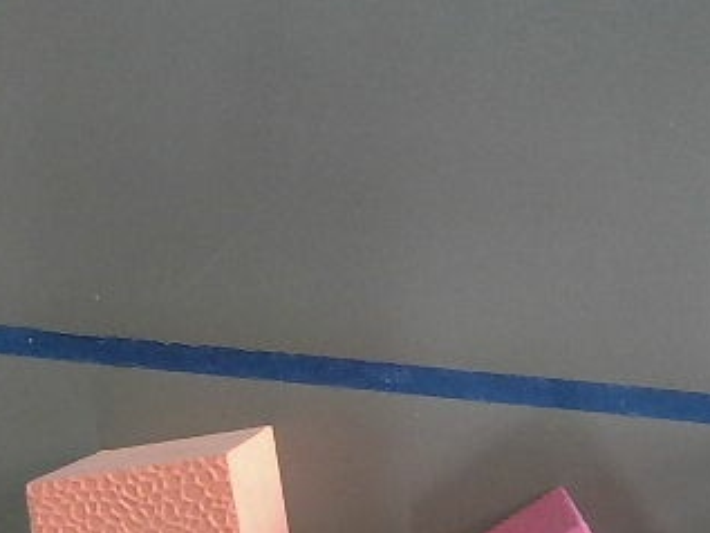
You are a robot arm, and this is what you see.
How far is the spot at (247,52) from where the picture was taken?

0.353 meters

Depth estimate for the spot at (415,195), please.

0.346 meters

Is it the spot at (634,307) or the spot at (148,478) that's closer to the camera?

the spot at (148,478)

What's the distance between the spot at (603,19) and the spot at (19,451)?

0.245 meters

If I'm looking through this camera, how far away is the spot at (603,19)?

0.340 meters

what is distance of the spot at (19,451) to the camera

0.359 meters

